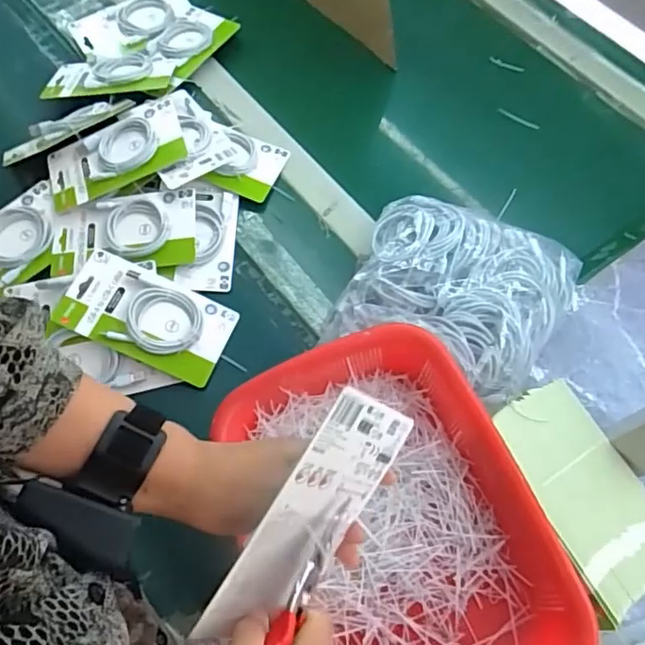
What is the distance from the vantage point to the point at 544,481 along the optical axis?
1.619 feet

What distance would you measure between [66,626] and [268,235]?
0.522 metres

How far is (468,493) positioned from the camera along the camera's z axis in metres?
0.549

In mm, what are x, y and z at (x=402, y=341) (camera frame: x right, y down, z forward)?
(78, 19, 558)

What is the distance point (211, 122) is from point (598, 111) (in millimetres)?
596

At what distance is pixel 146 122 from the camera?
0.721 metres

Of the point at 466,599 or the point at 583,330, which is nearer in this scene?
the point at 466,599

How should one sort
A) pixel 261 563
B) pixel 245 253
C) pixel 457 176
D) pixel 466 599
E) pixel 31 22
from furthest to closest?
1. pixel 457 176
2. pixel 31 22
3. pixel 245 253
4. pixel 466 599
5. pixel 261 563

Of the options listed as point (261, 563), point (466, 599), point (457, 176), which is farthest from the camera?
point (457, 176)

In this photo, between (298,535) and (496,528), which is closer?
(298,535)

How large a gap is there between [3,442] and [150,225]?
40.9 cm

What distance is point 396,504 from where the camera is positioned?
54.7 centimetres

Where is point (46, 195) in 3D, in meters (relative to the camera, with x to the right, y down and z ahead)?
(-0.348, -0.160, 0.722)

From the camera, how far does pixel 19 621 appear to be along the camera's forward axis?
0.827ft

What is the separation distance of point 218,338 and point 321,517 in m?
0.313

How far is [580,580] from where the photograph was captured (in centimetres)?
46.4

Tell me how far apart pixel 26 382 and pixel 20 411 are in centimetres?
1.7

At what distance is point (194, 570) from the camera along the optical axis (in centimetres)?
56.9

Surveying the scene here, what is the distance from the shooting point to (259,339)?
2.167ft

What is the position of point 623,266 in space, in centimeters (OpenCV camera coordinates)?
(37.2, -6.9, 70.6)

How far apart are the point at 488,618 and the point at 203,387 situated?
0.363 m

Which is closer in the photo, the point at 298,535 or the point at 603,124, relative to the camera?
the point at 298,535

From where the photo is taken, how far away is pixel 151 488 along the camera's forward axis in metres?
0.358
